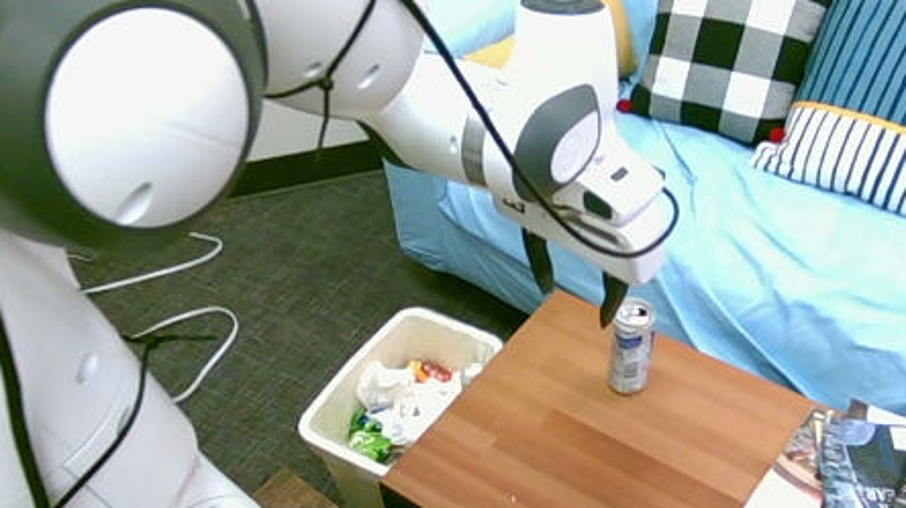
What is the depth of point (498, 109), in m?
0.626
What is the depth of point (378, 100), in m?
0.445
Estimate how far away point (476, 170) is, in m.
0.651
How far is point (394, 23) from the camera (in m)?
0.414
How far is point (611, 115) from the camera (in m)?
0.724
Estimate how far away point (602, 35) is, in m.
0.661
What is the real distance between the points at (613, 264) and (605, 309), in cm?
8.2
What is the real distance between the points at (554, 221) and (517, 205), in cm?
5.2
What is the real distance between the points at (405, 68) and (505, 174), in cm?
21.0
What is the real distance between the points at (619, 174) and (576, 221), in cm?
7.9
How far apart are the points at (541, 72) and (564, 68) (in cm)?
2.0
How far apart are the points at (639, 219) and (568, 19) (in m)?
0.191
